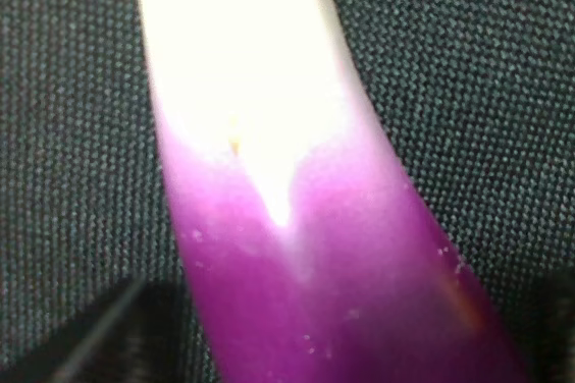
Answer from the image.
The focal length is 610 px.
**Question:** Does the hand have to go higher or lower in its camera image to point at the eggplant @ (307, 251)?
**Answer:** up

